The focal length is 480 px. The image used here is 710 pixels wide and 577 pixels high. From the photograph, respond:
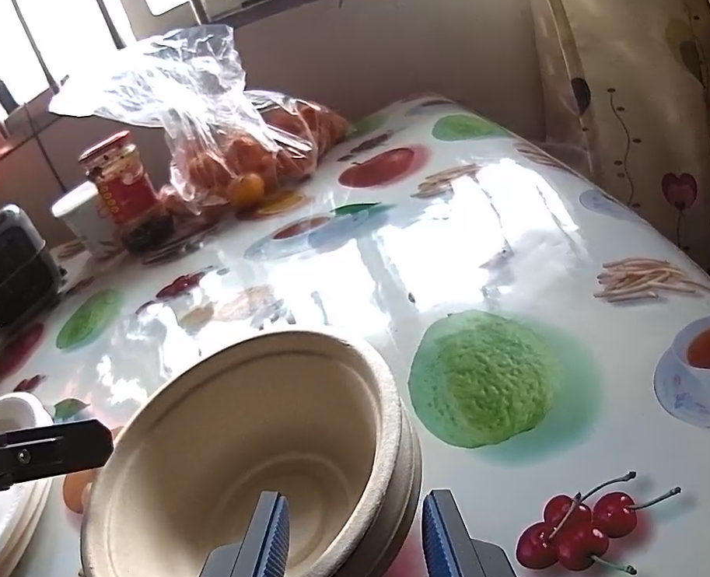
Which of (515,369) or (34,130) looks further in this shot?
(34,130)

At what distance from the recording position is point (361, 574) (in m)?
0.11

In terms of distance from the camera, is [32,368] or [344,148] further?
[344,148]

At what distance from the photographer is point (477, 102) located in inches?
28.27

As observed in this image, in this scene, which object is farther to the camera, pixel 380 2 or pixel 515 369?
pixel 380 2

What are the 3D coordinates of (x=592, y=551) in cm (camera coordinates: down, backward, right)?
(9.0, -13.7, 8.7)

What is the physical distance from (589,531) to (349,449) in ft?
0.32

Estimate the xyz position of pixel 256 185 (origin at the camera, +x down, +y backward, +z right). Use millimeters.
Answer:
(-111, -494, -103)

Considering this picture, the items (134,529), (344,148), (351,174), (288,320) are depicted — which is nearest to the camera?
(134,529)

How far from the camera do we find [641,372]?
0.19 meters

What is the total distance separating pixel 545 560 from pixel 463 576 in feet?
0.30

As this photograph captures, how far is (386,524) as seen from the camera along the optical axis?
0.11 metres

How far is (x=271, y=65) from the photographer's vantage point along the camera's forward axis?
2.196 feet

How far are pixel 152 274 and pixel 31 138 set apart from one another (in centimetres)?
51.3

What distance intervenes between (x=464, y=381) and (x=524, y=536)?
0.09 m

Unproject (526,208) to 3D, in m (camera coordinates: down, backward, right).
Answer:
(-0.061, -0.330, 0.123)

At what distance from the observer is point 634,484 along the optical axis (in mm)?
151

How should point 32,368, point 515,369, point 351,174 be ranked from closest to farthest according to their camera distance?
point 515,369 → point 32,368 → point 351,174

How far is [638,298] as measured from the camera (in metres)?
0.23

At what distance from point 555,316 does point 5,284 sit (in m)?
0.56

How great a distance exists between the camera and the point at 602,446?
0.17 m

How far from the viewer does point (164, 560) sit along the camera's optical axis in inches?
5.75

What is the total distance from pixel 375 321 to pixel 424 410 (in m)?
0.08
